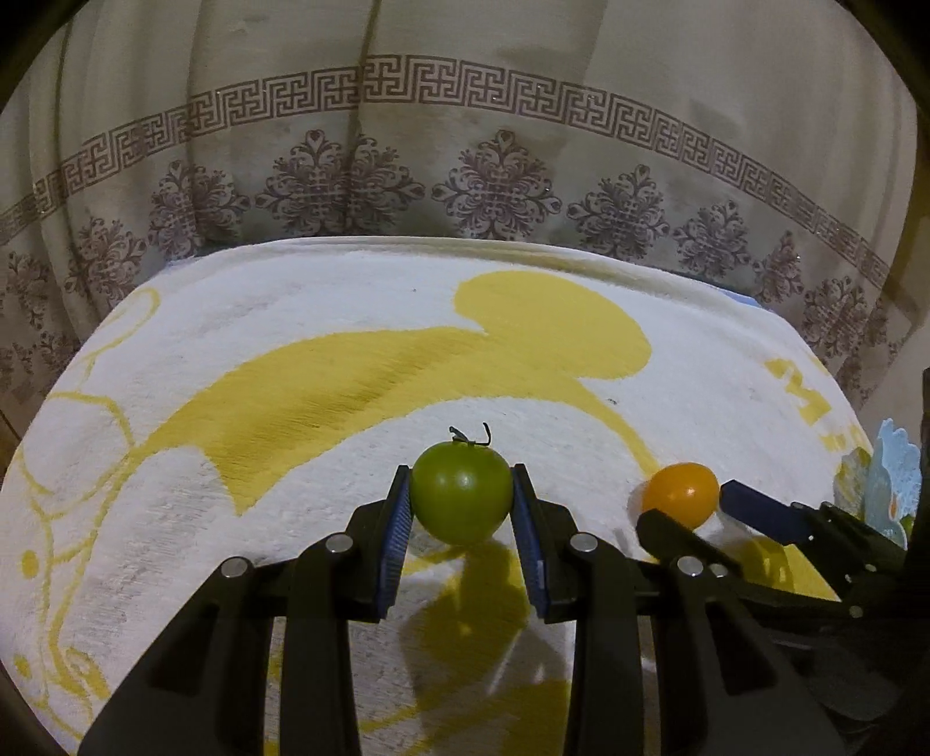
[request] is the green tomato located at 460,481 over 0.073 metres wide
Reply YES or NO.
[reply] NO
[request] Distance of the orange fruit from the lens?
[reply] Along the camera's viewing axis, the orange fruit is 0.134 metres out.
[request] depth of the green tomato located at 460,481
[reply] In camera coordinates, the green tomato located at 460,481 has a depth of 0.104 metres.
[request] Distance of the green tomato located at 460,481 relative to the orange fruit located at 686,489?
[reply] The distance of the orange fruit located at 686,489 from the green tomato located at 460,481 is about 0.109 metres.
